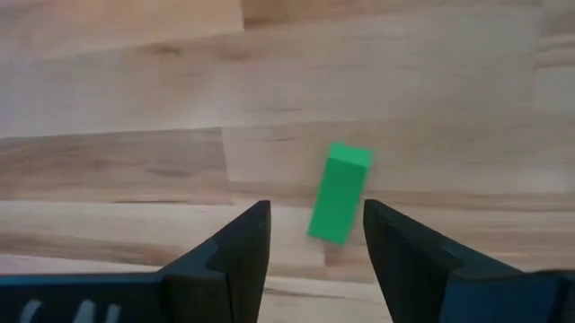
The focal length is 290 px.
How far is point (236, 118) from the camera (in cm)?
14.8
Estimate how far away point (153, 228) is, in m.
0.180
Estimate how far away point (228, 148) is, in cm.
15.4
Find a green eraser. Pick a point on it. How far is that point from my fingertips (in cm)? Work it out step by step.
Where the fingertips would meet: at (322, 211), depth: about 10.9 cm
Green eraser: at (339, 193), depth: about 14.0 cm
Ahead = object depth - fingertip depth = 14.0 - 10.9 = 3.1 cm
Right of the fingertips: about 1.1 cm
Down from the fingertips: about -0.3 cm
Straight-line distance = sqrt(ahead^2 + right^2 + down^2) = sqrt(3.1^2 + 1.1^2 + (-0.3)^2) = 3.3 cm
